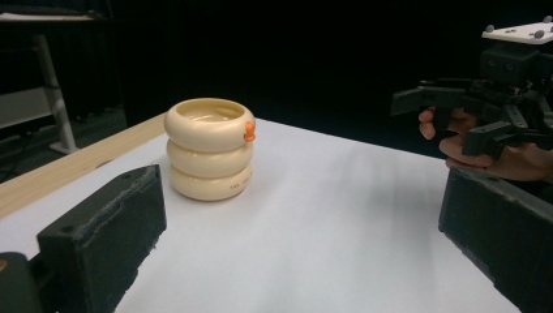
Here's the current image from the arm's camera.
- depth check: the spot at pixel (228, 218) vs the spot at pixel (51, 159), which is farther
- The spot at pixel (51, 159).
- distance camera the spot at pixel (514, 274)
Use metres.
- Approx. 0.068 metres.
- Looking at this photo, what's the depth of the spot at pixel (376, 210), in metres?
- Approx. 0.355 metres.
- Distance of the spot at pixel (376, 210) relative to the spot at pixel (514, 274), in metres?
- Approx. 0.298 metres.
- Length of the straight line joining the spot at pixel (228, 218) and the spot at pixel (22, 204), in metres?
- Approx. 0.244 metres.
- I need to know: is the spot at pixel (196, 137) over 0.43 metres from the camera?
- Nope.
